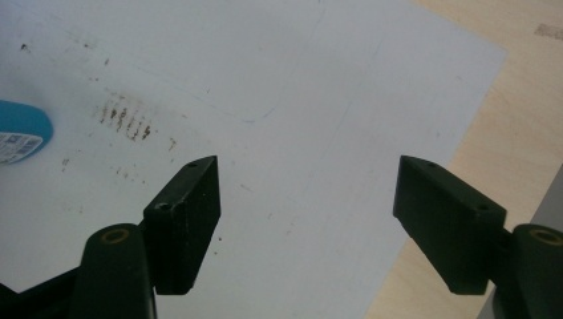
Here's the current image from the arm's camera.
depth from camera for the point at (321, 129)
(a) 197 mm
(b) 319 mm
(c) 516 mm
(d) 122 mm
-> (b)
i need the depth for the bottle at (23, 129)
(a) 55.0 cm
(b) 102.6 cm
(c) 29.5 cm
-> (c)
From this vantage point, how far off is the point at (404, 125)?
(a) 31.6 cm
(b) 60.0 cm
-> (a)
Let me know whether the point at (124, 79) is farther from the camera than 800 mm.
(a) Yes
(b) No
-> (b)
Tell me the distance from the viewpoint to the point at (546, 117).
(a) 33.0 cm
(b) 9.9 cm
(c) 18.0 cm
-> (a)
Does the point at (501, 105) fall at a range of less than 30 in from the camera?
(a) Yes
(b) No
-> (a)
